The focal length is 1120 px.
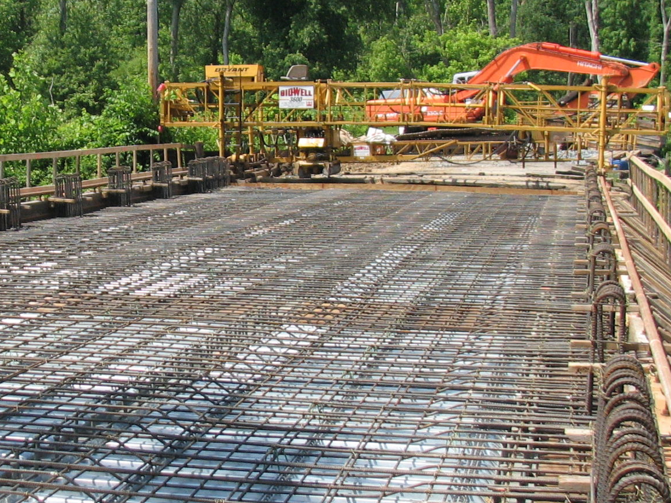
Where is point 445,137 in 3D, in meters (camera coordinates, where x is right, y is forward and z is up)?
(2.65, 28.07, 2.81)

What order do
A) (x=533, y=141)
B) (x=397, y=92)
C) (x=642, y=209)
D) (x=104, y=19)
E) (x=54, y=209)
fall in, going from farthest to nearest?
1. (x=104, y=19)
2. (x=397, y=92)
3. (x=533, y=141)
4. (x=642, y=209)
5. (x=54, y=209)

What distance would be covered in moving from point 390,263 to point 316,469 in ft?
22.2

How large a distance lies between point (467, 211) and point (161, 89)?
9.56 m

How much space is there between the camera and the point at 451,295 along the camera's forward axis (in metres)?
9.88

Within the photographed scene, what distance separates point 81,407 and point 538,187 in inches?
690

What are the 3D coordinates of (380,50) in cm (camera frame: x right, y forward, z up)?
(205, 5250, 935)

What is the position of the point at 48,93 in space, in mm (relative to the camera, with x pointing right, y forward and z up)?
(-8311, 31807, 4593)

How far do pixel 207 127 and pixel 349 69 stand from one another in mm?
24064

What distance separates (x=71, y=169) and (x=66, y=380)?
53.4 feet

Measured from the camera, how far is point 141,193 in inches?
740

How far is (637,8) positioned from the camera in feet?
215

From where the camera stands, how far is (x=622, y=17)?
65213 millimetres

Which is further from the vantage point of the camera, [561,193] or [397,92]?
[397,92]

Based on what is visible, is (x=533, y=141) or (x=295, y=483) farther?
(x=533, y=141)

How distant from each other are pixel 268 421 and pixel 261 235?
26.9ft

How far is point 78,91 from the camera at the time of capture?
32.7 meters

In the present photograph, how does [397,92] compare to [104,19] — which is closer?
[397,92]

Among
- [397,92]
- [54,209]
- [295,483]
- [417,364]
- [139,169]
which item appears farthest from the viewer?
[397,92]

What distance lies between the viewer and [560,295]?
9.78 m

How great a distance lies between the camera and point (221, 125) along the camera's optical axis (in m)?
23.5

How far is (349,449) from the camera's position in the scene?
5.46 metres

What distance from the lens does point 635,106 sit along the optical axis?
29003 millimetres
